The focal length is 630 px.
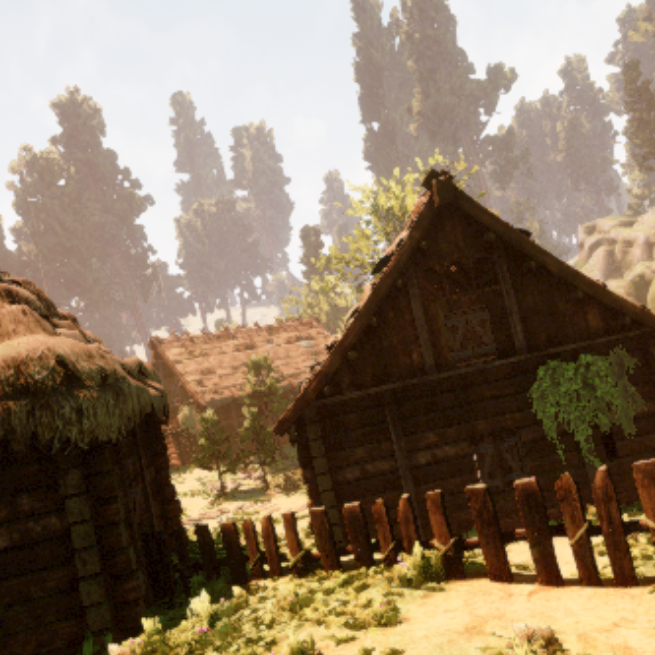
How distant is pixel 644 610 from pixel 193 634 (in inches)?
184

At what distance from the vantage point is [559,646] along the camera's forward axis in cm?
512

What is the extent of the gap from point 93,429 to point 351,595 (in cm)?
409

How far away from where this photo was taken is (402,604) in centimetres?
691

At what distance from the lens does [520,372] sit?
1360 cm

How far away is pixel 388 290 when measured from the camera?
13.7m

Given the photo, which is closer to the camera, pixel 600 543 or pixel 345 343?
pixel 600 543

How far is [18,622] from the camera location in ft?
28.2

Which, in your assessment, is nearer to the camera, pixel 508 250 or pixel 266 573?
pixel 266 573

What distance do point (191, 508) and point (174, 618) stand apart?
1707cm

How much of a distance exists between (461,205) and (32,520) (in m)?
10.0

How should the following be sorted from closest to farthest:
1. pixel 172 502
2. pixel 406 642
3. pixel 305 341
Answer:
pixel 406 642 < pixel 172 502 < pixel 305 341

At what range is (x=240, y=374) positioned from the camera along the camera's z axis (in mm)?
38473

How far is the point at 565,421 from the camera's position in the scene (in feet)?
44.0

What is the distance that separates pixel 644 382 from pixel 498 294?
3.71m

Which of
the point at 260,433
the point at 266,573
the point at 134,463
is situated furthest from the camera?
the point at 260,433

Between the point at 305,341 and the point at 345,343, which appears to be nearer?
the point at 345,343

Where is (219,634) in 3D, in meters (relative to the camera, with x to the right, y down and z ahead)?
(-1.16, 3.36, 6.78)

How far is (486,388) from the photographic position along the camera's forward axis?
1360 cm

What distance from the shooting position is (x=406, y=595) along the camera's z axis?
713 centimetres

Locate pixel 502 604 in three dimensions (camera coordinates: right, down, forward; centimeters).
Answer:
(187, 295, 645)

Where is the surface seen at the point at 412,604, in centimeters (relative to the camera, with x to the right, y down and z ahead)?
(96, 311, 685)

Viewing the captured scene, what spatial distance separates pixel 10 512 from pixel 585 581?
294 inches
